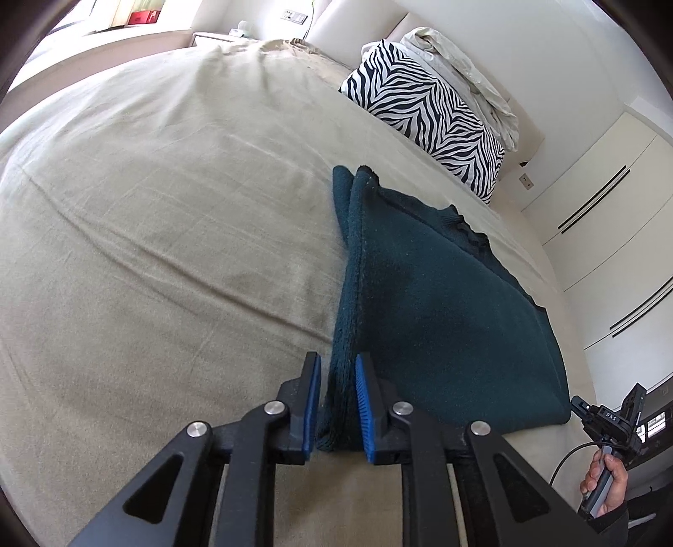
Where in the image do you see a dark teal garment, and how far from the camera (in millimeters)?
(438, 312), 204 millimeters

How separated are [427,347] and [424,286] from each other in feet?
0.177

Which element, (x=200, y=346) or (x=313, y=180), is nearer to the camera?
(x=200, y=346)

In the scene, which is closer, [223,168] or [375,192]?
[223,168]

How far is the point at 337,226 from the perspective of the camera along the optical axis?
0.688 feet

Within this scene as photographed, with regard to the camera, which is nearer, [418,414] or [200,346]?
[418,414]

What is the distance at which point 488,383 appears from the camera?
7.98 inches

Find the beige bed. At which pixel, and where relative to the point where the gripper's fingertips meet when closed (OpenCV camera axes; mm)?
[167,235], offset (-96, -67, -9)

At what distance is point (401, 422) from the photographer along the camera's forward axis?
7.2cm

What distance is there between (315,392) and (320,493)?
63 millimetres

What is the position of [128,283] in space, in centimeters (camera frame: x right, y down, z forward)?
(-10.5, -0.4, 9.8)

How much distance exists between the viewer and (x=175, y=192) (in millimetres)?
137

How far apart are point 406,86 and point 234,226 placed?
2.408ft

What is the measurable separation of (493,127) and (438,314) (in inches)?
39.11

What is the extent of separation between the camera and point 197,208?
14.2 cm

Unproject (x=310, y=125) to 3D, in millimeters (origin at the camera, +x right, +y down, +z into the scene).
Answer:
(-37, -230, 303)

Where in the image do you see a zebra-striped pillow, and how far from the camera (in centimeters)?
(425,113), 59.2 centimeters

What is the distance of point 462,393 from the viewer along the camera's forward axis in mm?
179

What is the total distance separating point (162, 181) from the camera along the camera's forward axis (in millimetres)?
135

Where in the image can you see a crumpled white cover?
(463, 72)

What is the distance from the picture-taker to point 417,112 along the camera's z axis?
0.590 metres
